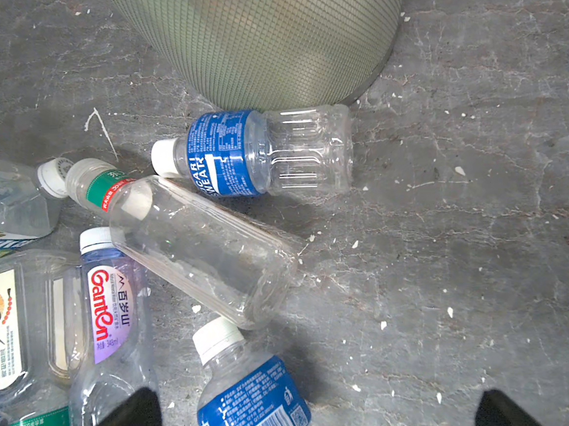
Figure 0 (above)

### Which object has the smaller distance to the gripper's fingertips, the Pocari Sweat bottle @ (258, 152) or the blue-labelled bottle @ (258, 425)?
The blue-labelled bottle.

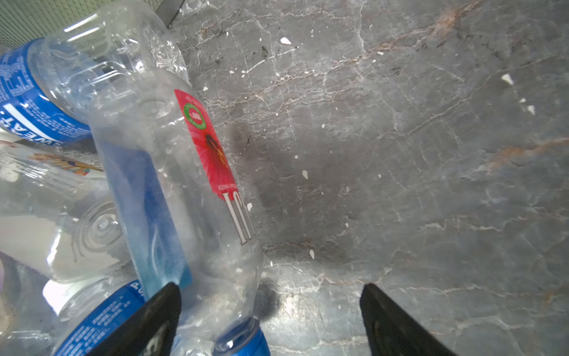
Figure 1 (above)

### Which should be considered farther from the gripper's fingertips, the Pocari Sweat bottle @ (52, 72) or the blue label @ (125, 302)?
The Pocari Sweat bottle.

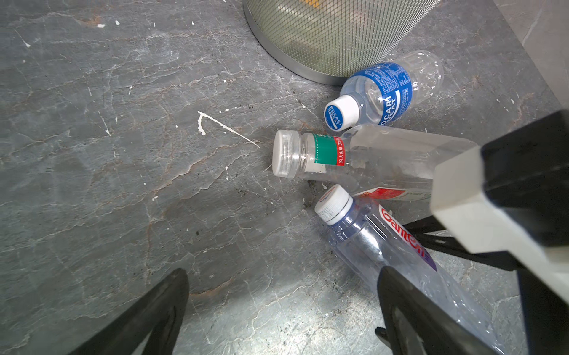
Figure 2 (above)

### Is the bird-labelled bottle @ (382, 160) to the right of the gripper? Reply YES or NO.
YES.

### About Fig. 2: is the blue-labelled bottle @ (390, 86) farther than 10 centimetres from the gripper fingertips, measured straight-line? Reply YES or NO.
YES.

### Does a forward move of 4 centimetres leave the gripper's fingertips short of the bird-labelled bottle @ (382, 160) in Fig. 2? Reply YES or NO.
YES.

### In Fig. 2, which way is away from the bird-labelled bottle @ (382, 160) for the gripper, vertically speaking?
Down.

